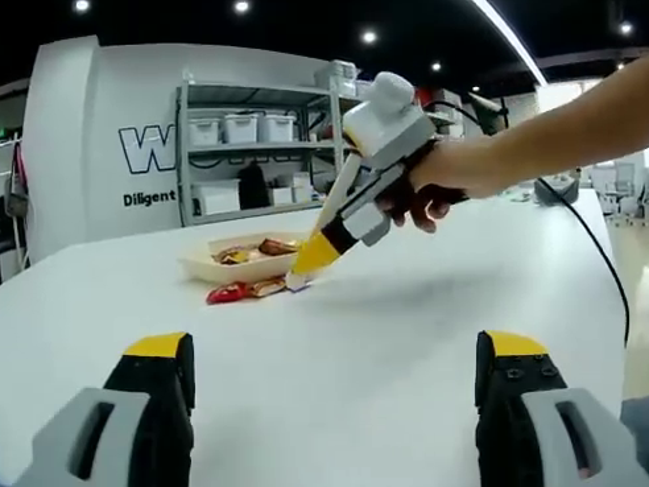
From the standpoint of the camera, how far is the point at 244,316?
9.63 inches

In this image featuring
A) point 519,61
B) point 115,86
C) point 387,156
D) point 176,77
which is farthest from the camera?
point 519,61

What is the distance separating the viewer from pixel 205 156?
237.1cm

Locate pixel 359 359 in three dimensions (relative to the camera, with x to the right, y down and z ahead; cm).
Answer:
(2.2, 7.6, 17.0)

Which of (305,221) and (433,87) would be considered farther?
(433,87)

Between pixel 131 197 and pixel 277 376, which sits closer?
pixel 277 376

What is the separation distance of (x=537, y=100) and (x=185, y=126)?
5.44 meters

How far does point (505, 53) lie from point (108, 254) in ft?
17.14

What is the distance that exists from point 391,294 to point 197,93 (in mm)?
2527

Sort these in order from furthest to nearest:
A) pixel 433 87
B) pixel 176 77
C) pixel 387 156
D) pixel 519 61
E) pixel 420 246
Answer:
pixel 433 87 → pixel 519 61 → pixel 176 77 → pixel 420 246 → pixel 387 156

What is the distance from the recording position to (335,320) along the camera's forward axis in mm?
229

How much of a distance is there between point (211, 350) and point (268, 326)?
54mm

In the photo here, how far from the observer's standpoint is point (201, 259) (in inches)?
15.03

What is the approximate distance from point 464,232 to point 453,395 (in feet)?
1.47

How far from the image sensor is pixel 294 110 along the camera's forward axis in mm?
2886

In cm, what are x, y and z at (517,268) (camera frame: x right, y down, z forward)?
(23.1, 3.6, 27.7)

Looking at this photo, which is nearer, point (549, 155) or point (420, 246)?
point (549, 155)

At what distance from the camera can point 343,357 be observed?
174 mm

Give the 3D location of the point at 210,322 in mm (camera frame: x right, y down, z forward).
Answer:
(-102, 73, 230)

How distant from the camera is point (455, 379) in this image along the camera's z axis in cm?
13.3

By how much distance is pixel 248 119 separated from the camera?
2.14 m

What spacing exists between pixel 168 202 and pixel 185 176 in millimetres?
594

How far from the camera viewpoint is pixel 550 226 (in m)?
0.44
